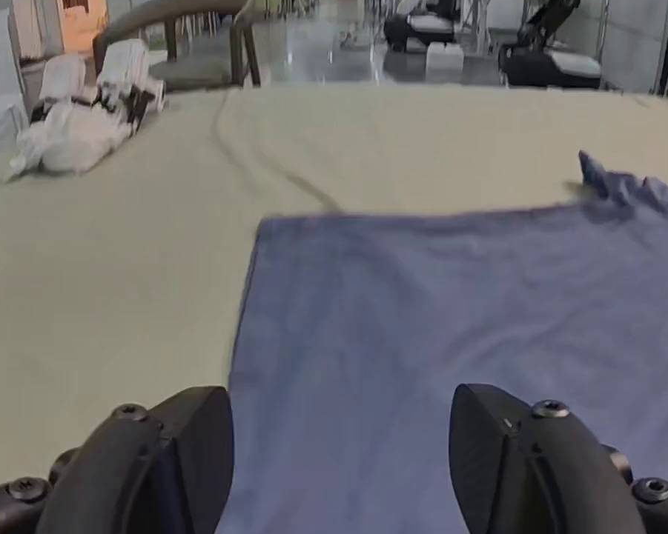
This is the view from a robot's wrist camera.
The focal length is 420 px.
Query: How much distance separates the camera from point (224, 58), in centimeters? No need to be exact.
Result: 145 centimeters
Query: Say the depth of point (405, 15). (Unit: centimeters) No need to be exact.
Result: 357 centimeters
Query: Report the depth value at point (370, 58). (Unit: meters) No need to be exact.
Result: 3.65 meters
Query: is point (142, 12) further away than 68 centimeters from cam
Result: Yes
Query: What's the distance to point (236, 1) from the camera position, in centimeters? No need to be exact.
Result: 142 centimeters
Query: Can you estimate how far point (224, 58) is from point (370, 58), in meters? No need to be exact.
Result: 2.62 meters
